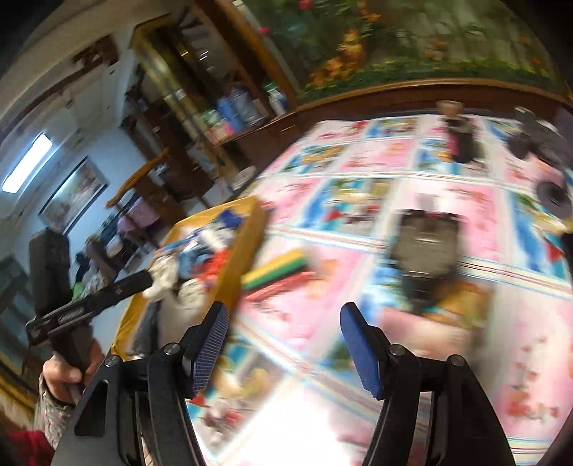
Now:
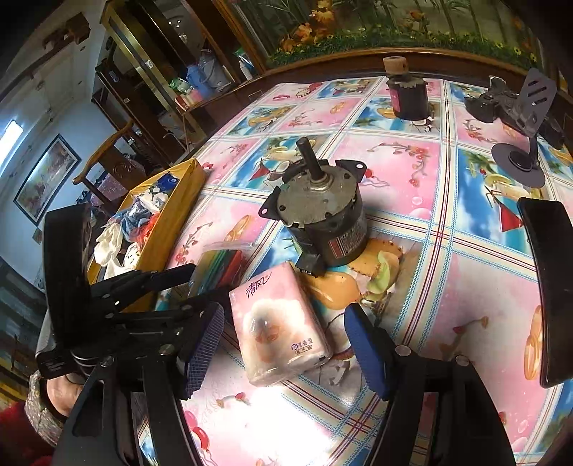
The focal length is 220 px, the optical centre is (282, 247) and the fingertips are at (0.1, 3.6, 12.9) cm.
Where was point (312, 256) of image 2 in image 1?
[421, 301]
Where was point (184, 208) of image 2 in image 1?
[250, 247]
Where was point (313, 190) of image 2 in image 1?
[426, 241]
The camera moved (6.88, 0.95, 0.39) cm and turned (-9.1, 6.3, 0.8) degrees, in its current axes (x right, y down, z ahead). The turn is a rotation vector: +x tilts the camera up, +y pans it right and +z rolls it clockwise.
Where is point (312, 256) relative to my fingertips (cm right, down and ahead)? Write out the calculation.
In image 1: (421, 301)
Lens distortion: too large to triangulate
Depth ≈ 15.4 cm
Right of the camera = (x − centre x) × depth ÷ focal length = (312 − 282) × 15.4 ÷ 220 = 2.1 cm
Down from the camera = (y − centre y) × depth ÷ focal length = (256 − 247) × 15.4 ÷ 220 = 0.6 cm
From the fingertips = (right, down, depth) − fingertips = (2.1, 0.6, 15.4) − (0.1, 3.6, 12.9) = (2.0, -3.0, 2.5) cm
Would the fingertips close on that exact spot? no
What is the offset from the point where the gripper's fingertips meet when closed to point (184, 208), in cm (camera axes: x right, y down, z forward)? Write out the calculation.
In image 1: (250, 247)
Lens distortion: too large to triangulate
Depth ≈ 30.6 cm
Right of the camera ≈ -14.9 cm
Down from the camera ≈ -5.9 cm
From the fingertips = (right, down, depth) − fingertips = (-14.9, -5.9, 30.6) − (0.1, 3.6, 12.9) = (-15.0, -9.5, 17.7) cm
Would the fingertips close on that exact spot? no
